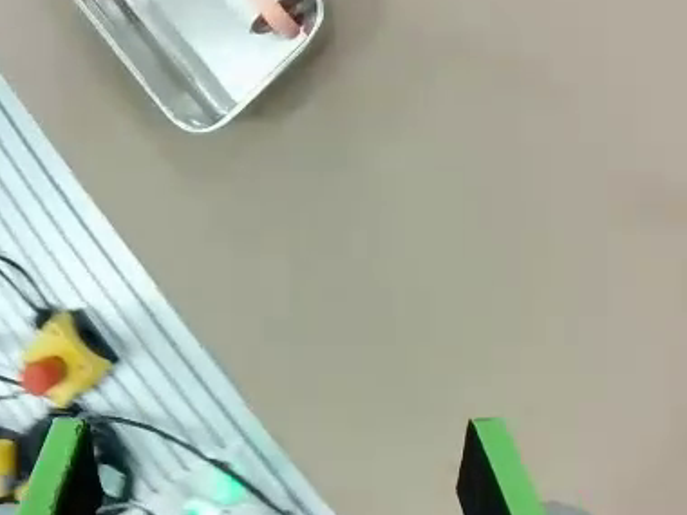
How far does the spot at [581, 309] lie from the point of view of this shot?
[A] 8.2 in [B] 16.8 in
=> B
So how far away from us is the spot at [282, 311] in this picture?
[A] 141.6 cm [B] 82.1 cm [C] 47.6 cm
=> C
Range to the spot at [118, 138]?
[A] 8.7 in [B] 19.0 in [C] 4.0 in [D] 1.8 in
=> B
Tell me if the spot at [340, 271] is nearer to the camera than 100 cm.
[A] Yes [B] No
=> A
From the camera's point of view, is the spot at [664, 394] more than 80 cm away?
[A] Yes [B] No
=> B
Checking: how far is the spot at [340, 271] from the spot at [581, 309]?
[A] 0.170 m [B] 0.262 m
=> A
